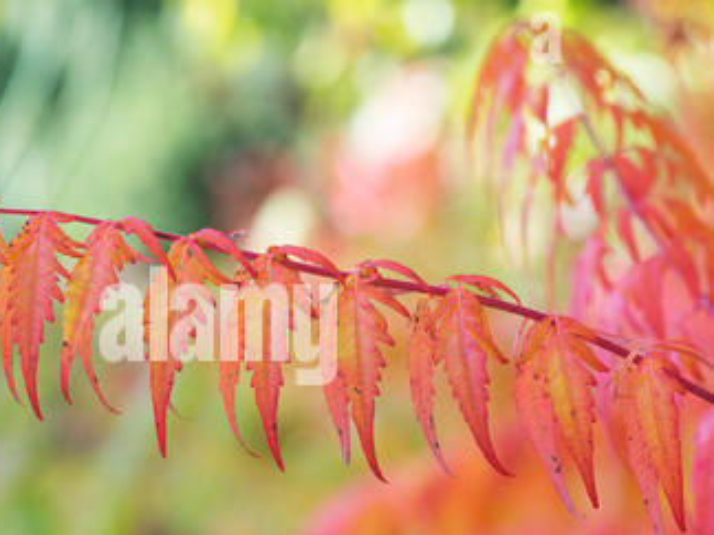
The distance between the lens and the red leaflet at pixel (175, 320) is five hundred forty-nine millimetres.
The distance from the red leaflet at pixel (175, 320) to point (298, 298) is forty-six millimetres.
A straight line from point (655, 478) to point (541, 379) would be fifty-seven millimetres long.
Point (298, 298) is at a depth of five hundred fifty-two millimetres.
